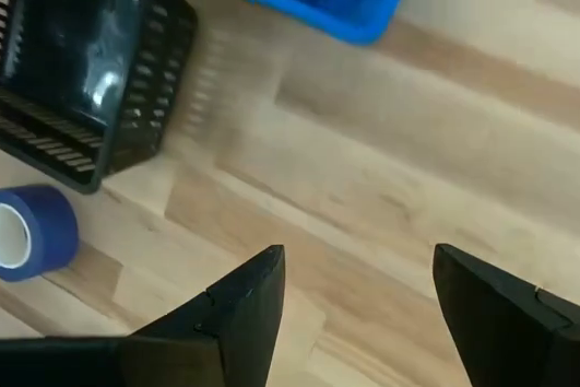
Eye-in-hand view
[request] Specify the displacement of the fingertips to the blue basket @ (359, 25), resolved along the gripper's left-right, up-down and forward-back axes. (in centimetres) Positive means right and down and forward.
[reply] -0.1, -6.8, +3.6
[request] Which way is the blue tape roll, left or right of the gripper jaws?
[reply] left
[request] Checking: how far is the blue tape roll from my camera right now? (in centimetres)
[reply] 22.0
